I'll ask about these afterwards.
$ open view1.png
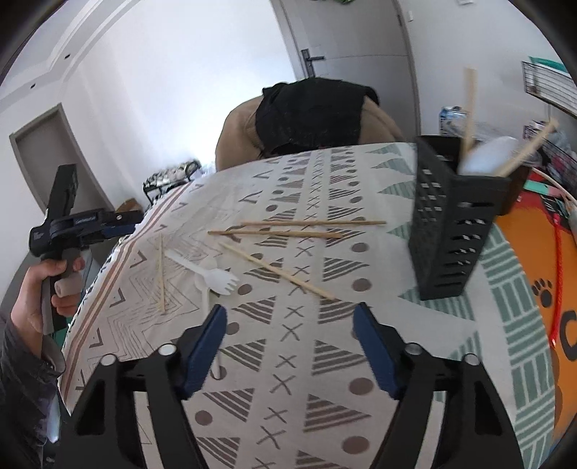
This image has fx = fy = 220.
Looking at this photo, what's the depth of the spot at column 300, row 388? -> 0.147 m
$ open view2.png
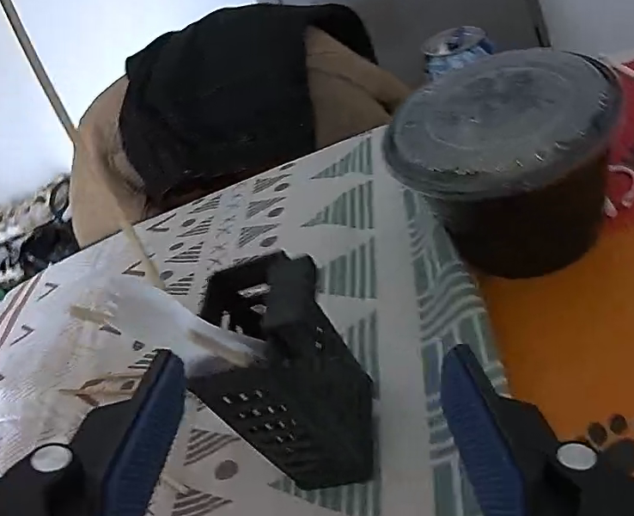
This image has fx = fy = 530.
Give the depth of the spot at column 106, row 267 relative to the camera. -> 0.626 m
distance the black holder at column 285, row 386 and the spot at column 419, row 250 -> 0.203 m
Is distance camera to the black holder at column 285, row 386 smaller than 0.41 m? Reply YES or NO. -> YES
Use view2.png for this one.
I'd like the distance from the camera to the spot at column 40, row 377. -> 0.504 m
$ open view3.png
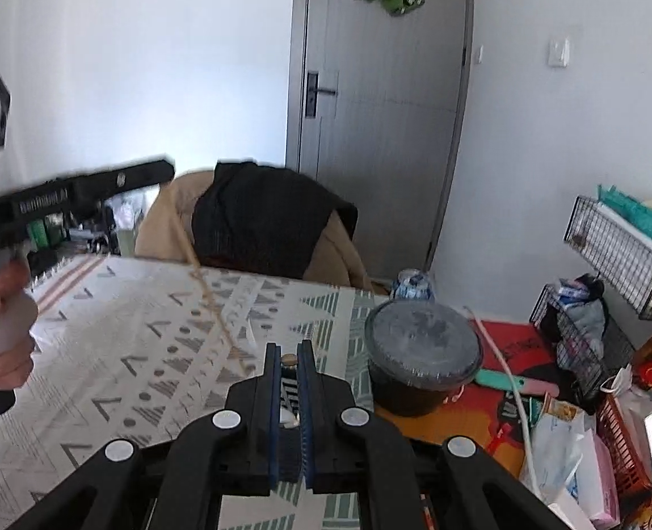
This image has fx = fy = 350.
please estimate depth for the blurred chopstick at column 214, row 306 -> 0.587 m
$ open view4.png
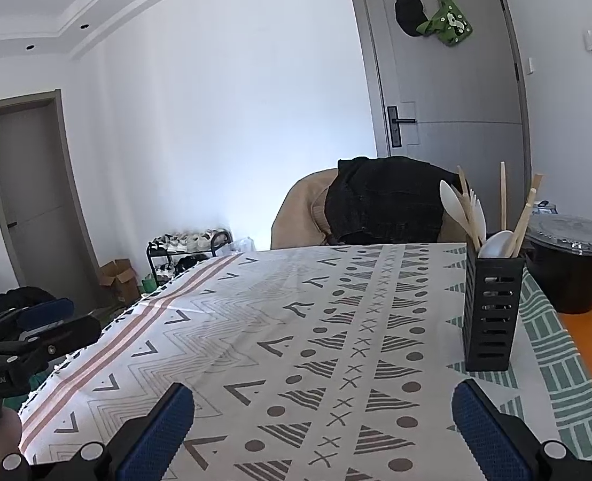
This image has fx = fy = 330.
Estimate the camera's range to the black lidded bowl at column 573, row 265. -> 0.298 m
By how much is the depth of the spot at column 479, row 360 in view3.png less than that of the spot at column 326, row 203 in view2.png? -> 0.096 m
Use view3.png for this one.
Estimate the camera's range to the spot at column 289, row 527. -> 0.290 m
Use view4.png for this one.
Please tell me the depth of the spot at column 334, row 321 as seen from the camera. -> 0.417 m
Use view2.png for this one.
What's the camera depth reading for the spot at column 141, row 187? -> 0.724 m
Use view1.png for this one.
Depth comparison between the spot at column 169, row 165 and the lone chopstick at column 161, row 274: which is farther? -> the spot at column 169, row 165
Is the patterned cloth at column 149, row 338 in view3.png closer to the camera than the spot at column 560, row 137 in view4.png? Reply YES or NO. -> YES
